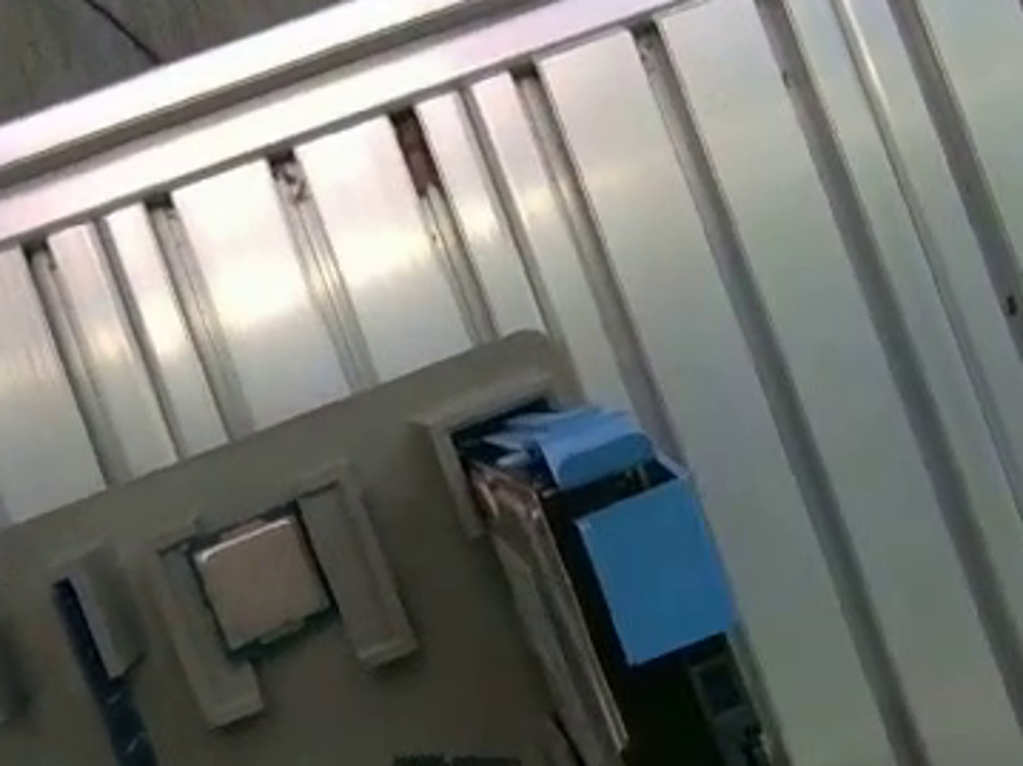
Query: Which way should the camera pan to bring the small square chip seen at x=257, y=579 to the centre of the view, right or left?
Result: left
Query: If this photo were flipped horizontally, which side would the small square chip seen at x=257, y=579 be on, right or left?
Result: right
